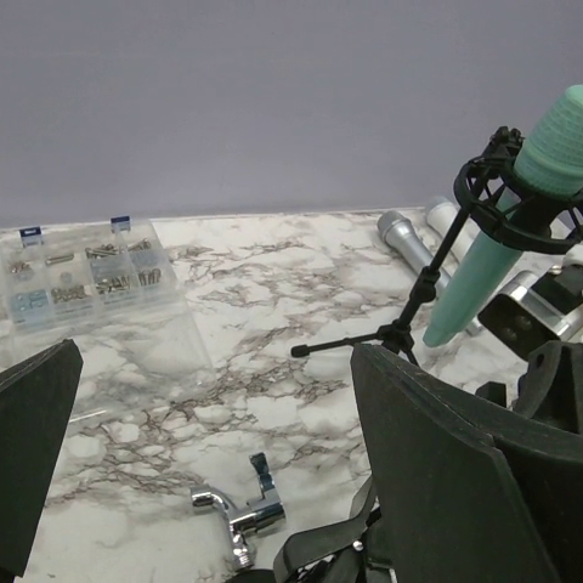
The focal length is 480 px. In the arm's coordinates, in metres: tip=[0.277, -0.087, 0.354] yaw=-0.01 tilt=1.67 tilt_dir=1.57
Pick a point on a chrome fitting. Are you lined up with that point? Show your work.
Chrome fitting: pixel (242, 522)
Going straight down, the gripper lands: below the picture
Offset right in the picture ≈ 0.051 m
Offset up in the picture ≈ 0.067 m
Picture right, in the arm's axes = (cos(yaw), sin(yaw)) = (cos(-0.01), sin(-0.01)) = (1.000, -0.010)
Picture up, in the arm's axes = (-sin(yaw), cos(yaw)) = (0.010, 1.000)
Move = offset right * picture right + offset up * picture up = 0.051 * (1.000, -0.010) + 0.067 * (0.010, 1.000) = (0.052, 0.066) m
Target = tip + move = (0.277, -0.087) + (0.052, 0.066) = (0.329, -0.021) m
Length of the move = sqrt(0.052^2 + 0.066^2) = 0.084 m
Lined up (within 0.02 m)? 0.084 >= 0.02, so no
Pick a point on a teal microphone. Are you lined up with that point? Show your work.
Teal microphone: pixel (564, 134)
Going straight down, the gripper lands: below the picture
Offset right in the picture ≈ 0.194 m
Offset up in the picture ≈ 0.167 m
Picture right, in the arm's axes = (cos(yaw), sin(yaw)) = (cos(-0.01), sin(-0.01)) = (1.000, -0.010)
Picture up, in the arm's axes = (-sin(yaw), cos(yaw)) = (0.010, 1.000)
Move = offset right * picture right + offset up * picture up = 0.194 * (1.000, -0.010) + 0.167 * (0.010, 1.000) = (0.196, 0.165) m
Target = tip + move = (0.277, -0.087) + (0.196, 0.165) = (0.473, 0.078) m
Length of the move = sqrt(0.196^2 + 0.165^2) = 0.256 m
Lined up (within 0.02 m)? 0.256 >= 0.02, so no
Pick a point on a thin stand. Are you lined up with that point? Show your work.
Thin stand: pixel (428, 286)
Going straight down, the gripper lands: below the picture
Offset right in the picture ≈ 0.222 m
Offset up in the picture ≈ 0.254 m
Picture right, in the arm's axes = (cos(yaw), sin(yaw)) = (cos(-0.01), sin(-0.01)) = (1.000, -0.010)
Picture up, in the arm's axes = (-sin(yaw), cos(yaw)) = (0.010, 1.000)
Move = offset right * picture right + offset up * picture up = 0.222 * (1.000, -0.010) + 0.254 * (0.010, 1.000) = (0.225, 0.252) m
Target = tip + move = (0.277, -0.087) + (0.225, 0.252) = (0.502, 0.165) m
Length of the move = sqrt(0.225^2 + 0.252^2) = 0.338 m
Lined up (within 0.02 m)? 0.338 >= 0.02, so no
